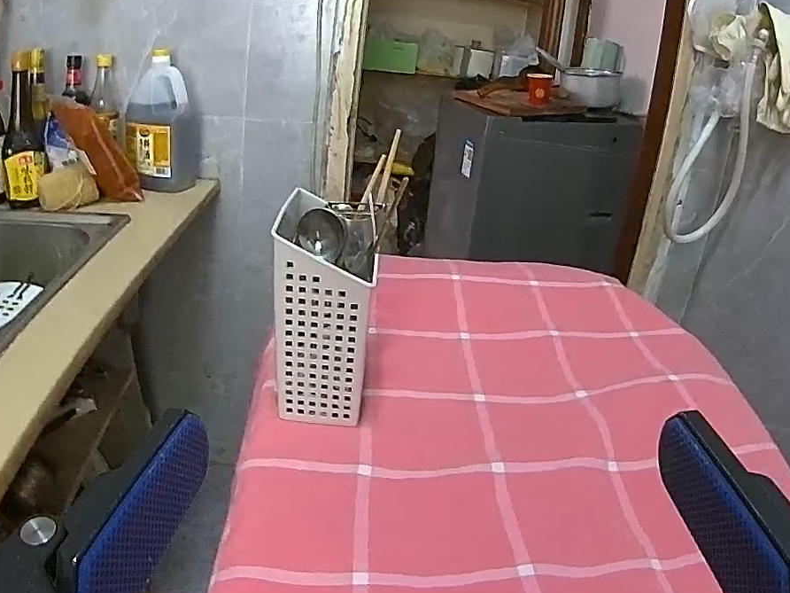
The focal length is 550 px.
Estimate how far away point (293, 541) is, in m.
0.31
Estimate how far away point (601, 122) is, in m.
1.45
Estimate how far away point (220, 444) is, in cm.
123.9
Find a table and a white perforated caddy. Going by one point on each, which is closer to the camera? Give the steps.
Table: at (531, 526), depth ≈ 34.6 cm
White perforated caddy: at (320, 341), depth ≈ 40.7 cm
Depths: 34.6 < 40.7
Closer: table
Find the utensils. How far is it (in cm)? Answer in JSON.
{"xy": [333, 228], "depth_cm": 45.7}
